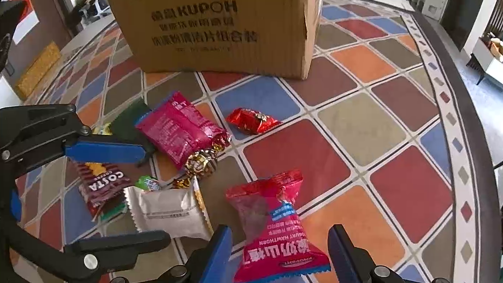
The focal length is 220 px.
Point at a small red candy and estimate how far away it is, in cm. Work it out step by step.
Position in the image: (254, 121)
Opposite edges: (227, 116), (274, 127)
Apparent size = √((274 − 227)² + (127 − 116)²) = 48 px
Actual size ≈ 4.2 cm
Depth = focal length × actual size ÷ apparent size = 220 × 4.2 ÷ 48 = 19.2 cm
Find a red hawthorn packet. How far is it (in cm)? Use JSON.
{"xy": [277, 227], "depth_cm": 12.1}
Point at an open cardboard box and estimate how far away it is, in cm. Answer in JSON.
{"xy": [223, 7], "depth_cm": 15.0}
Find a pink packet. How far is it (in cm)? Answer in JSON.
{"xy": [181, 133], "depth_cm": 16.9}
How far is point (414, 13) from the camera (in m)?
0.358
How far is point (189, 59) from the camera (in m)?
0.218
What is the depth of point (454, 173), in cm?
16.2
